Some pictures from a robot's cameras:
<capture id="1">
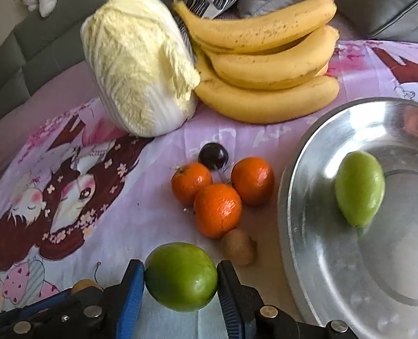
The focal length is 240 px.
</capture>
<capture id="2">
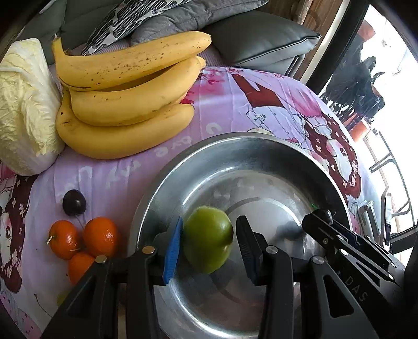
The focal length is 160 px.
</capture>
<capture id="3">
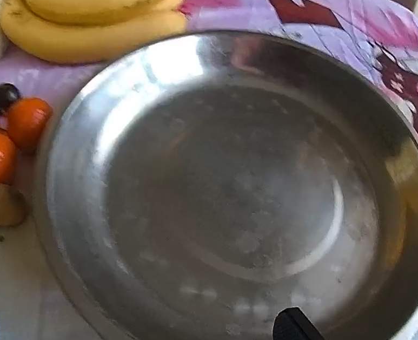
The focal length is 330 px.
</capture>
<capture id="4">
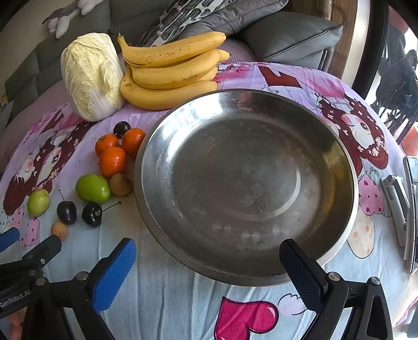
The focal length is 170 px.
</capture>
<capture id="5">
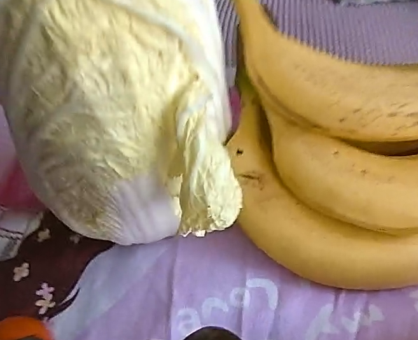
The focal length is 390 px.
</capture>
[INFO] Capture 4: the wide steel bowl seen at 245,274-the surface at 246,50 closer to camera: The wide steel bowl seen at 245,274
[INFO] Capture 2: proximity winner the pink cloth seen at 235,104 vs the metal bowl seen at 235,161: The metal bowl
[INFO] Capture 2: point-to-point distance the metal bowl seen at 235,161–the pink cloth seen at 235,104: 119 millimetres
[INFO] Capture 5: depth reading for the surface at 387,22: 397 millimetres
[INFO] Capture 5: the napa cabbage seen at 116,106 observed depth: 137 millimetres
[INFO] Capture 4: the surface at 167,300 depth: 112 millimetres
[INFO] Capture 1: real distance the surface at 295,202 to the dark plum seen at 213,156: 93 millimetres
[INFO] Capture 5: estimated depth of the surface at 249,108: 202 millimetres
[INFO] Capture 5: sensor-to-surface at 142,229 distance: 199 millimetres
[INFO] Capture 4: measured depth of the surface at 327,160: 177 millimetres
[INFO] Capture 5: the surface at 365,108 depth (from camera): 161 millimetres
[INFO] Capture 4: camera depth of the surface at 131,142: 196 millimetres
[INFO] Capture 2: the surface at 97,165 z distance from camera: 147 millimetres
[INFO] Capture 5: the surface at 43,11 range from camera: 113 millimetres
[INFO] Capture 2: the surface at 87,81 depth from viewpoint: 93 millimetres
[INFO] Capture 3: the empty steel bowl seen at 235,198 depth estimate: 192 millimetres
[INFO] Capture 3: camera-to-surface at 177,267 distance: 163 millimetres
